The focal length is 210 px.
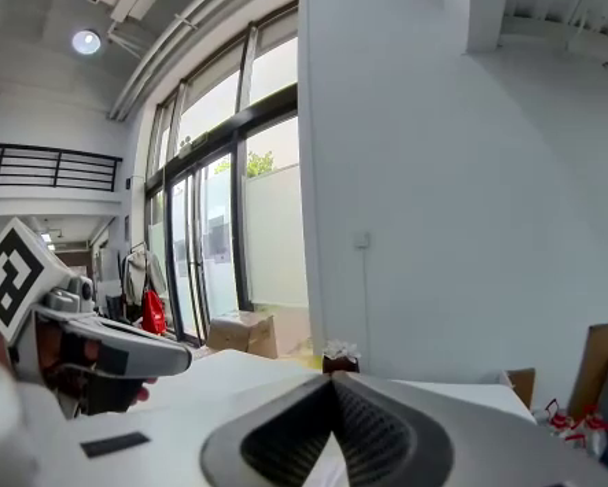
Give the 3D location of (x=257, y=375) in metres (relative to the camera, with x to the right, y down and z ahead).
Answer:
(-0.184, 0.479, 0.671)

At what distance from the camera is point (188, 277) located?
258.3cm

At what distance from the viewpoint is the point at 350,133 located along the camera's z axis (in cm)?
121.9

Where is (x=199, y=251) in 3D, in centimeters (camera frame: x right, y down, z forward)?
(-130.6, 8.0, 250.3)

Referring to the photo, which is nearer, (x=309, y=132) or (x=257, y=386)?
(x=257, y=386)

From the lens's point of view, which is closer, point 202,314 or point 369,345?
point 369,345

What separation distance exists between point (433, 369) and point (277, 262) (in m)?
1.466

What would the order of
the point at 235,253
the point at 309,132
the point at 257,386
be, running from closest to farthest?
the point at 257,386 < the point at 309,132 < the point at 235,253

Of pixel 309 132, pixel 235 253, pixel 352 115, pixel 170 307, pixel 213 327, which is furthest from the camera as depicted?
pixel 170 307

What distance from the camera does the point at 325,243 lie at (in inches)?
50.09

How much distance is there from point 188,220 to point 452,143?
2.881 meters

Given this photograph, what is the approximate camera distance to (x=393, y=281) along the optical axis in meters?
1.044

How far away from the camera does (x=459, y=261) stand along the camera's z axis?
86.9 cm

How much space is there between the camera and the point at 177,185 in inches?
117.05

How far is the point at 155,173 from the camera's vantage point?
3391mm

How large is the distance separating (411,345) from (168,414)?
1.136 m

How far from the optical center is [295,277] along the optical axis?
1.759 m

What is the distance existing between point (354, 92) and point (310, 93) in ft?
1.141

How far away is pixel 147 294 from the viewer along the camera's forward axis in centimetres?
253.7

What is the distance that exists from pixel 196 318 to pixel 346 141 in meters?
2.663

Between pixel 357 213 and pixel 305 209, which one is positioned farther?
pixel 305 209

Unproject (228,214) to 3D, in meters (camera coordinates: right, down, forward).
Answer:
(-0.831, -0.326, 2.269)

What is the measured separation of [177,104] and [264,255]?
349.7 cm
